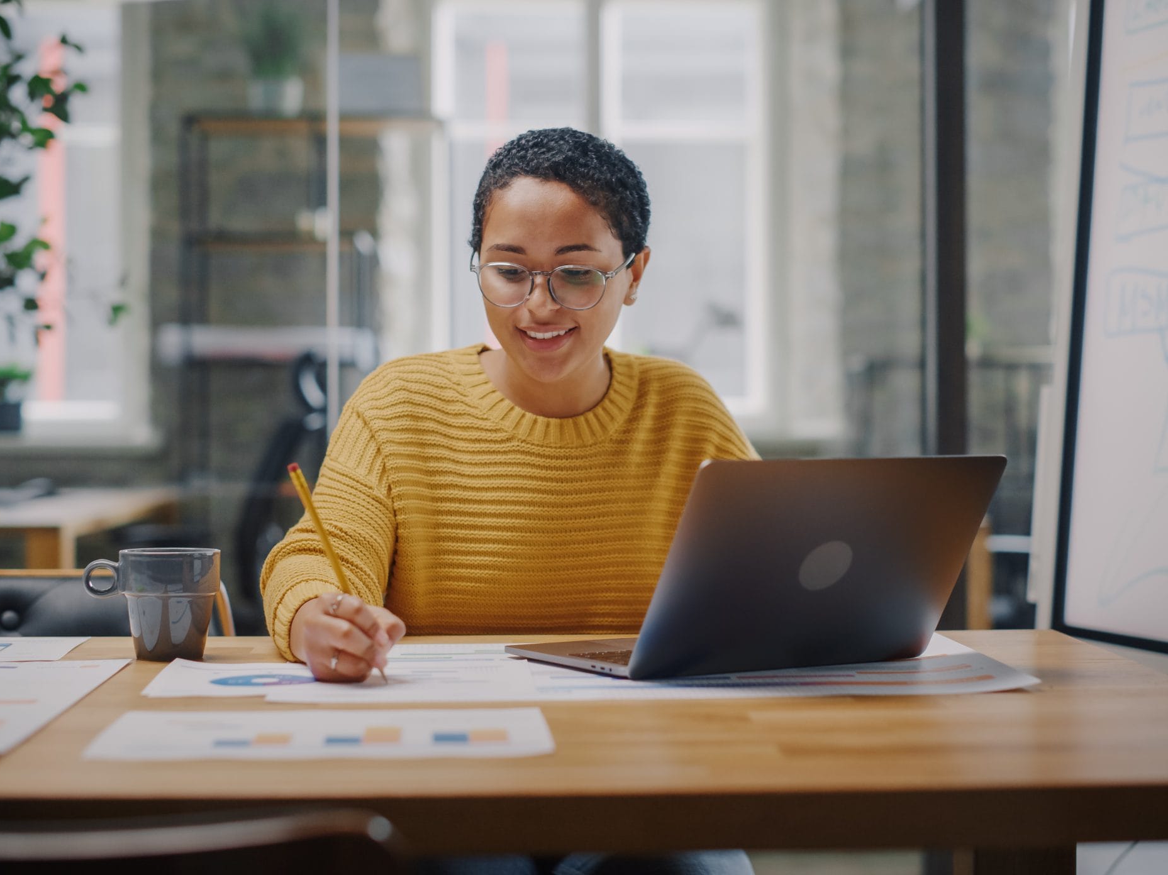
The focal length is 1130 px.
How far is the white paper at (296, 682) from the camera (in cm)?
96.2
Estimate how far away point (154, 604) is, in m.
1.055
